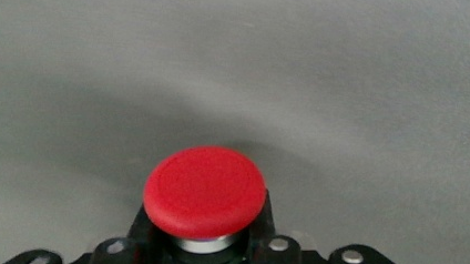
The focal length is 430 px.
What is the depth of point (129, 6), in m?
0.156
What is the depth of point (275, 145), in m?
0.172
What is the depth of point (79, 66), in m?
0.168
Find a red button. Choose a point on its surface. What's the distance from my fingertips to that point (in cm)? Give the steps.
Where the fingertips would meet: pixel (209, 232), depth: about 16.4 cm
Red button: pixel (204, 193), depth: about 13.4 cm
Forward = object depth - fingertip depth = 13.4 - 16.4 = -3.0 cm
Right of the fingertips: about 0.0 cm
Down from the fingertips: about -2.4 cm
Straight-line distance = sqrt(forward^2 + right^2 + down^2) = sqrt((-3.0)^2 + 0.0^2 + (-2.4)^2) = 3.8 cm
